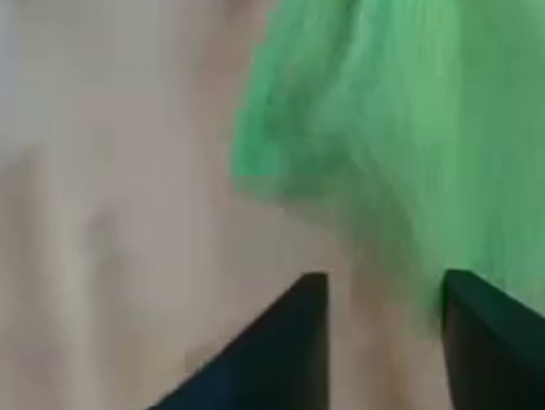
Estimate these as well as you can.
| the spot at pixel 177,46 to the spot at pixel 29,281 dist (millimeters) | 137 |
| viewer distance to the spot at pixel 177,46 (millimeters) | 222 |
| the spot at pixel 543,361 distance from the spot at pixel 99,134 (millimeters) | 215 |
